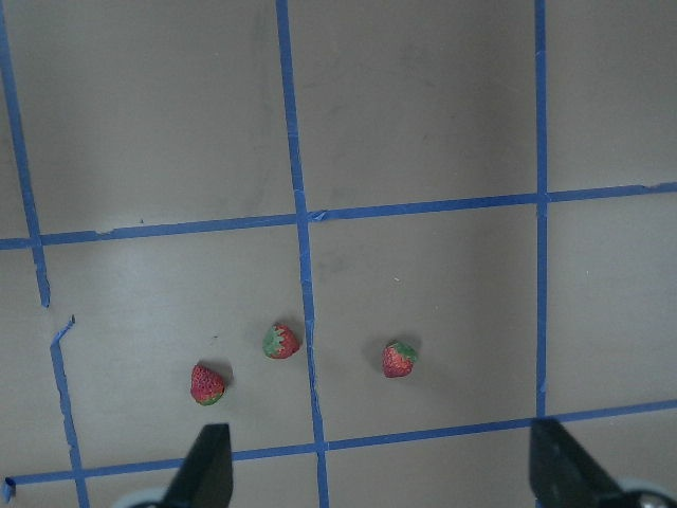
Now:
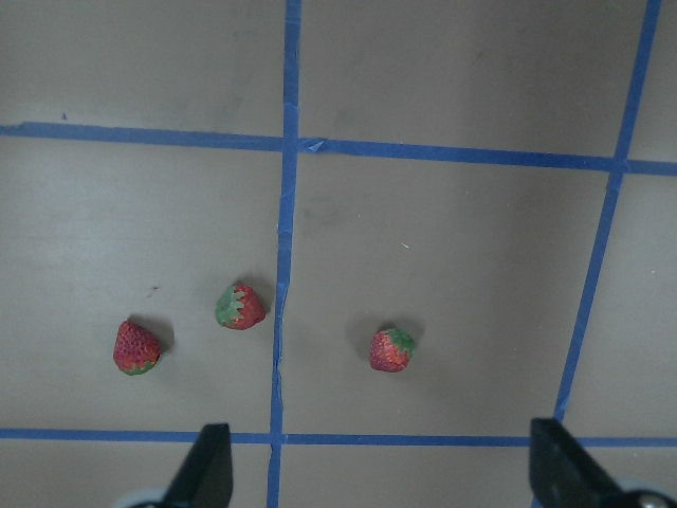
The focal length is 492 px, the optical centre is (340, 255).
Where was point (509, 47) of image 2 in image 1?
[445, 129]
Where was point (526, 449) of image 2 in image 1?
[521, 429]
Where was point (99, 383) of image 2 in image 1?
[179, 418]
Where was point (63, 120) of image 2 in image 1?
[141, 223]
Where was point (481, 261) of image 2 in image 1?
[455, 282]
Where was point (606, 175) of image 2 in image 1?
[534, 206]
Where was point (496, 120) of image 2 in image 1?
[446, 179]
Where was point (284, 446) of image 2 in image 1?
[327, 452]
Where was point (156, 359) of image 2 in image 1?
[222, 390]
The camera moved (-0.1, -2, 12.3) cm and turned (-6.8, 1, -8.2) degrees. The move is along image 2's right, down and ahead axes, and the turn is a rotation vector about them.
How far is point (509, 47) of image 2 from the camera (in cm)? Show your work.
Same point in image 1: (445, 129)
Lens distortion: small
Without the rotation = (445, 129) rotated by (6.8, -1, 8.2) degrees = (461, 82)
Parallax in x = 461 - 509 = -48 px
Pixels from centre = 461 - 340 = 121 px
Depth = (focal length * move right - pixels from centre * move ahead) / parallax = (492 * (-0.1) - 121 * 12.3) / (-48) = (-49.2 - 1488.3) / (-48) = -1537.5 / (-48) = 32.0 cm
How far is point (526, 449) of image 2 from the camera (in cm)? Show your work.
Same point in image 1: (521, 429)
Lens distortion: small
Without the rotation = (521, 429) rotated by (6.8, -1, 8.2) degrees = (484, 387)
Parallax in y = 387 - 449 = -62 px
Pixels from centre = 387 - 255 = 132 px
Depth = (focal length * move down - pixels from centre * move ahead) / parallax = (492 * (-2) - 132 * 12.3) / (-62) = (-984 - 1623.6) / (-62) = -2607.6 / (-62) = 42.1 cm
